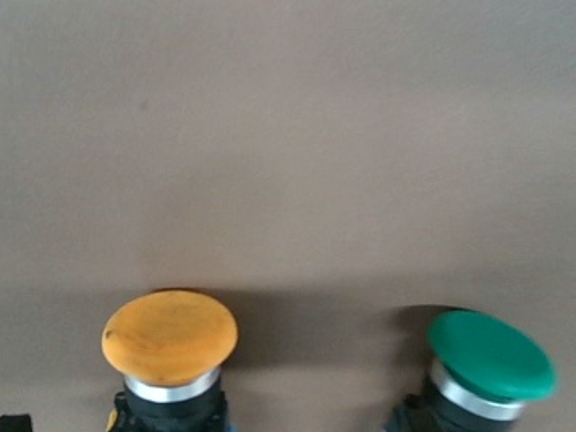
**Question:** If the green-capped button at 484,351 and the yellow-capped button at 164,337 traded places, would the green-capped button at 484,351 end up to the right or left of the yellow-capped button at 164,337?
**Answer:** left

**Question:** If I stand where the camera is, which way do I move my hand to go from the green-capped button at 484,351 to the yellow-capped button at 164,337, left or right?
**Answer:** left

